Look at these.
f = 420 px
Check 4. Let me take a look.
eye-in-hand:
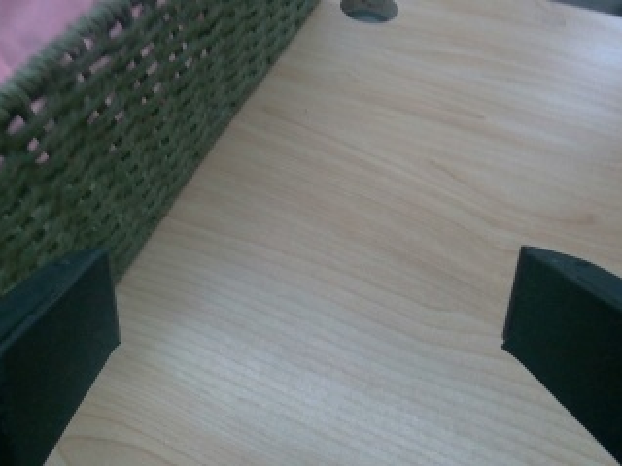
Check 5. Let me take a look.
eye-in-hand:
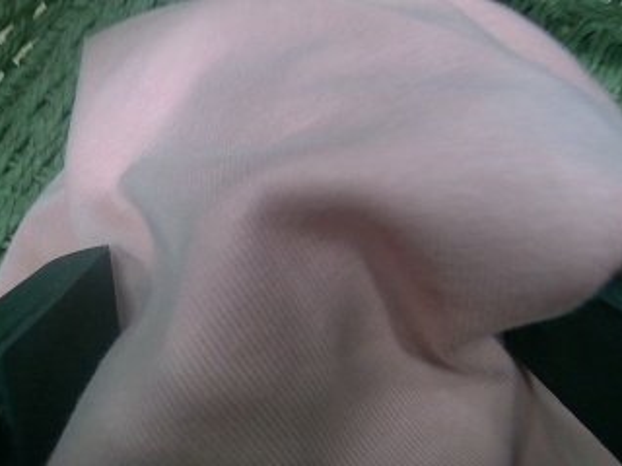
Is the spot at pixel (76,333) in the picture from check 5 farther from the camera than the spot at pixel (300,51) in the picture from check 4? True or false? false
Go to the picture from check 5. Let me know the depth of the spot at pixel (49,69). 5.6 inches
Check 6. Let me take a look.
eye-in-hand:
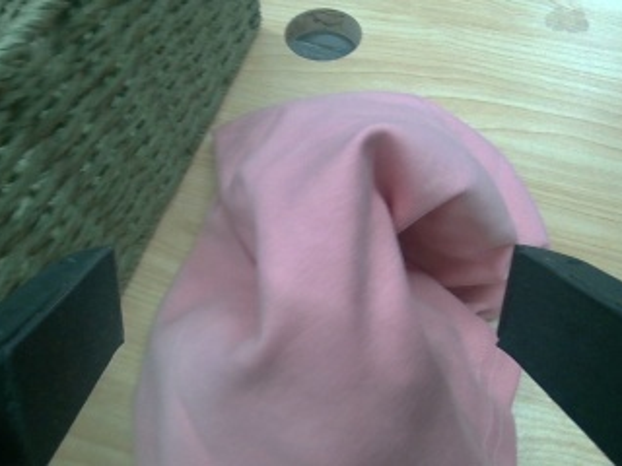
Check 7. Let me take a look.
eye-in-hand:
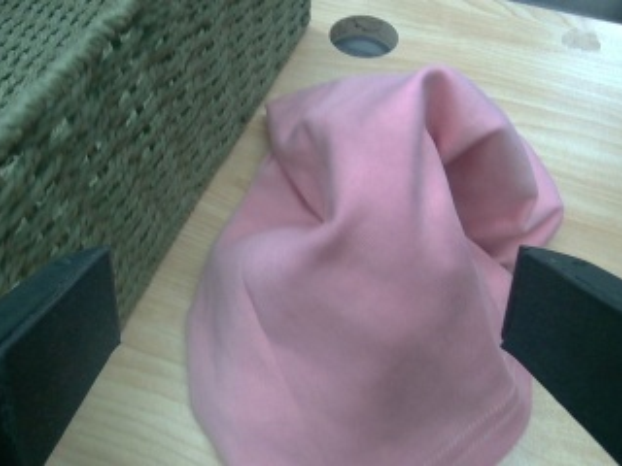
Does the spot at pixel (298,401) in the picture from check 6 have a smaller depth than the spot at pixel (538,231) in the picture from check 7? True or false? true
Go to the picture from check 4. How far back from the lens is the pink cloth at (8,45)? 9.1 inches
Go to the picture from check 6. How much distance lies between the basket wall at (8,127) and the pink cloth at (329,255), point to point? 3.5 inches
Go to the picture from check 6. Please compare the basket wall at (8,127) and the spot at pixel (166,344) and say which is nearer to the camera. the basket wall at (8,127)
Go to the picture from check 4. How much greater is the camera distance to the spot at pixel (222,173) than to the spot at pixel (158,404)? 2.8 inches
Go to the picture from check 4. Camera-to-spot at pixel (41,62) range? 4.6 inches
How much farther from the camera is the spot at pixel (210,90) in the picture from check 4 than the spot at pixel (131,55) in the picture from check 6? 3.3 inches
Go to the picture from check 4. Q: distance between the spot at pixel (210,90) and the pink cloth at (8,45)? 4.9 inches
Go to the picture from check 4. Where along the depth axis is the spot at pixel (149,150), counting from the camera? 7.5 inches
